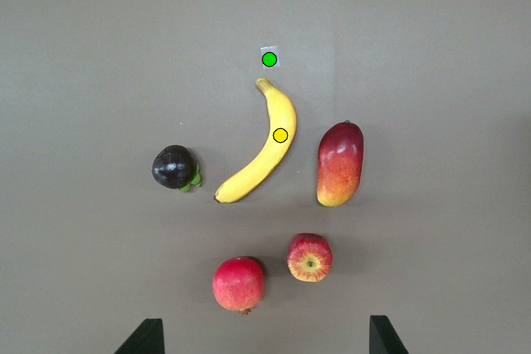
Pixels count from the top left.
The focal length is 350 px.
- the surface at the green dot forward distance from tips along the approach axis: 35 centimetres
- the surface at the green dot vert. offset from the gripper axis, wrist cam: 22 centimetres up
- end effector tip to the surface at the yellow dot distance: 35 centimetres
